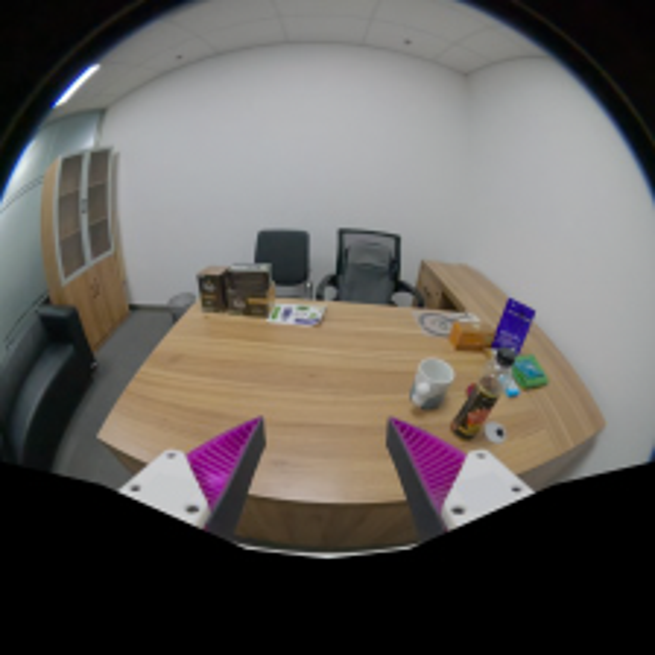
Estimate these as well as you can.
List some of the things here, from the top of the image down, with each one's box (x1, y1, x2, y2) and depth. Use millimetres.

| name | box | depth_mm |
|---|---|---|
| black office chair | [316, 228, 424, 307] | 1520 |
| black office chair | [254, 228, 313, 298] | 1724 |
| wooden cabinet | [415, 260, 465, 310] | 1389 |
| brown cardboard box | [225, 263, 275, 319] | 805 |
| brown cardboard box | [196, 266, 228, 313] | 805 |
| gray trash bin | [167, 292, 196, 325] | 1789 |
| purple box | [491, 298, 535, 354] | 715 |
| white paper booklet | [266, 304, 325, 328] | 885 |
| white paper booklet | [415, 310, 480, 336] | 910 |
| orange box | [447, 322, 494, 351] | 743 |
| clear plastic bottle | [450, 348, 515, 439] | 415 |
| green packet | [512, 354, 547, 389] | 639 |
| white mug | [409, 357, 456, 409] | 590 |

